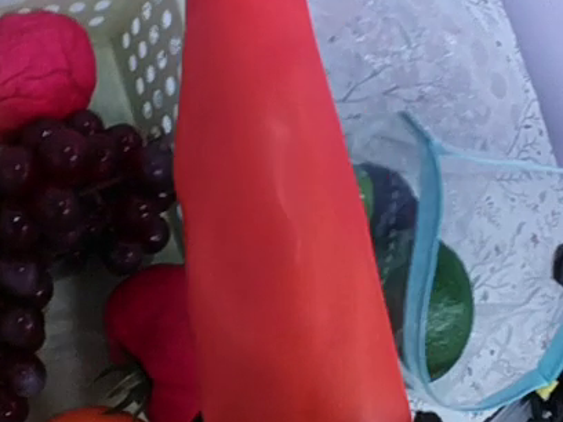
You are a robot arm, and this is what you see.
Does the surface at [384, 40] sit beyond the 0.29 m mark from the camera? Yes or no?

Yes

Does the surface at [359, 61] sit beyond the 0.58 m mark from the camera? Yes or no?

No

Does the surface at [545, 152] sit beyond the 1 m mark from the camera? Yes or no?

No

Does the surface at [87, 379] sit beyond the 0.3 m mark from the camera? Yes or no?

No

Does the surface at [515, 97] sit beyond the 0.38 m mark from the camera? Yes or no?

Yes

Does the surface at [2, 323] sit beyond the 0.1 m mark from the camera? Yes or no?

Yes

